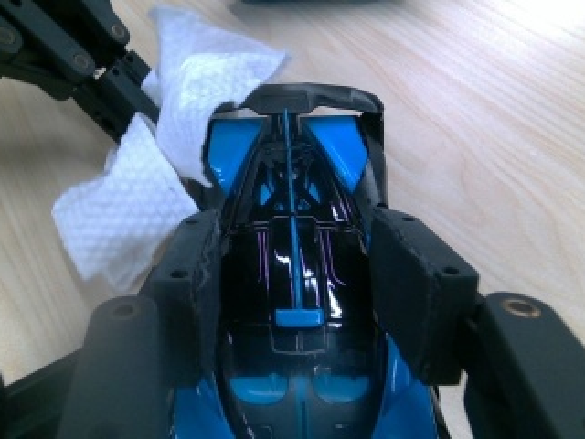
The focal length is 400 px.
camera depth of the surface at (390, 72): 202 millimeters
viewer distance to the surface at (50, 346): 123 millimeters
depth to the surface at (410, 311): 76 millimeters
